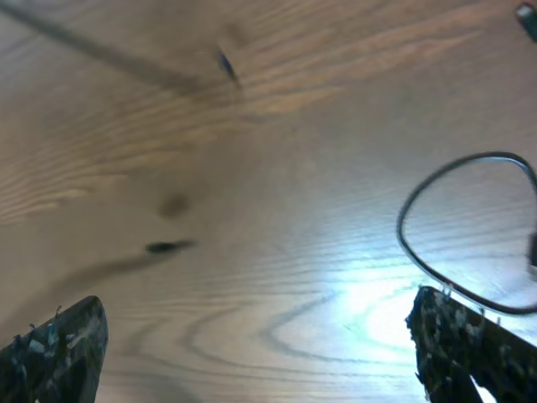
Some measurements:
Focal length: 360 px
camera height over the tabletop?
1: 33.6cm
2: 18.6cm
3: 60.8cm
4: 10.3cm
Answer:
1
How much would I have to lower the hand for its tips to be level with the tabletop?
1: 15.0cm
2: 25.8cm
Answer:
2
